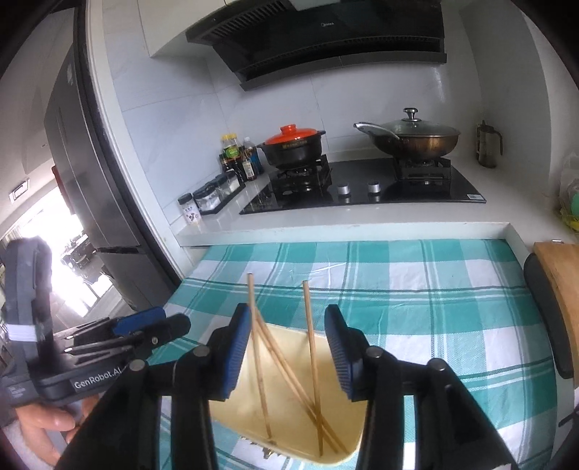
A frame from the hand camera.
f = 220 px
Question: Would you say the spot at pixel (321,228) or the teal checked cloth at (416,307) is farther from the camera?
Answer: the spot at pixel (321,228)

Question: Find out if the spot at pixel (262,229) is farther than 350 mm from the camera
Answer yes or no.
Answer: yes

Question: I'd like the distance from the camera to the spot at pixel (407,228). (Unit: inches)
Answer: about 17.7 in

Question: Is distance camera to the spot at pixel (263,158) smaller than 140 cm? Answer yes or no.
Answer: yes

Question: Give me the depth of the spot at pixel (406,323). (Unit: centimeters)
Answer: about 31.8 cm

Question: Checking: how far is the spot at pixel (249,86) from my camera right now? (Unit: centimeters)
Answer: about 77.6 cm

